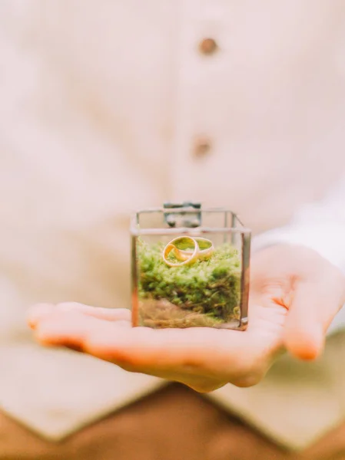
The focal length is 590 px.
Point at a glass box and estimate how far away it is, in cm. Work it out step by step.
Position in the image: (189, 267)
Endpoints: (164, 205), (217, 327)
Apparent size = √((217 − 164)² + (327 − 205)²) = 133 px
Actual size ≈ 5.9 cm
Depth = focal length × actual size / apparent size = 590 × 5.9 / 133 = 26.2 cm
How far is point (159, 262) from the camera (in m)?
0.267
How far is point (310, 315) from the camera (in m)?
0.235
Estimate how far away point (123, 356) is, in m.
0.231
